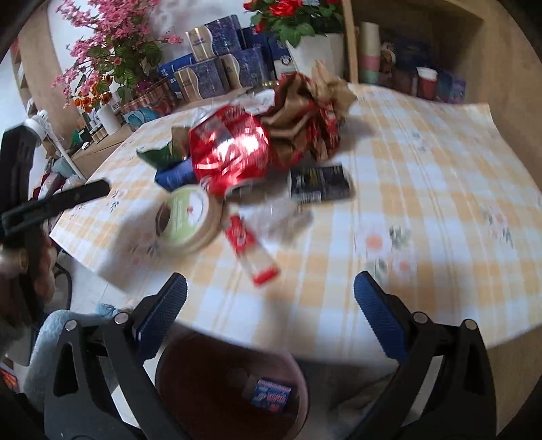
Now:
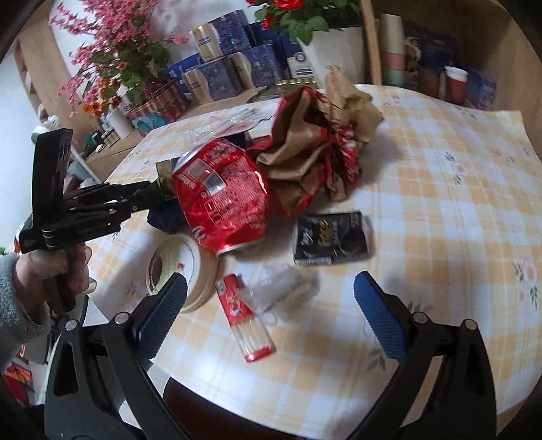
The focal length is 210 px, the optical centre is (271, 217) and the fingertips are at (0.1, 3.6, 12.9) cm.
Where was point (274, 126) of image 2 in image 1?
[275, 96]
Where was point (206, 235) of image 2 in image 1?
[214, 181]
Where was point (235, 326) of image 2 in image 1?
[241, 255]
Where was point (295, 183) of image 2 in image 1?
[288, 143]
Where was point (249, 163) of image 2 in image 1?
[255, 122]
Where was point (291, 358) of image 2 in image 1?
[295, 278]
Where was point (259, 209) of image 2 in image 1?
[263, 155]
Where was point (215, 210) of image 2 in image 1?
[223, 160]
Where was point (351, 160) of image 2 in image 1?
[331, 127]
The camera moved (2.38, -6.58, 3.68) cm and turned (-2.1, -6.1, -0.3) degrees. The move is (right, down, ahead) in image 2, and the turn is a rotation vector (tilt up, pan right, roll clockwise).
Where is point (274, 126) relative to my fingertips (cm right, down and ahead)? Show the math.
In image 1: (275, 96)
Lens distortion: too large to triangulate
Depth ≈ 15.0 cm
Right of the camera ≈ 0.3 cm
Down from the camera ≈ -7.0 cm
Offset = (right, down, depth) − fingertips = (0.3, -7.0, 15.0) − (0.1, 3.6, 12.9) = (0.2, -10.6, 2.1) cm
If I closed now, would that point be between the fingertips? no
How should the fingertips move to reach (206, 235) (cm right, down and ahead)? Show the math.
In image 1: (214, 181)
Lens distortion: small
With the camera's turn undone = (214, 181) rotated by (2.1, 6.1, 0.3) degrees = (237, 174)
Disparity in y = 174 − 235 = -61 px
Pixels from centre = 174 − 217 = -43 px
Depth = (focal length × move down − pixels from centre × move ahead) / disparity = (210 × (-6.58) − (-43) × 3.68) / (-61) = (-1381.8 − (-158.24)) / (-61) = -1223.56 / (-61) = 20.1 cm
Right of the camera ≈ -6.4 cm
Down from the camera ≈ 1.8 cm
Offset = (right, down, depth) − fingertips = (-6.4, 1.8, 20.1) − (0.1, 3.6, 12.9) = (-6.5, -1.8, 7.2) cm
If I closed now, would that point be between the fingertips? no
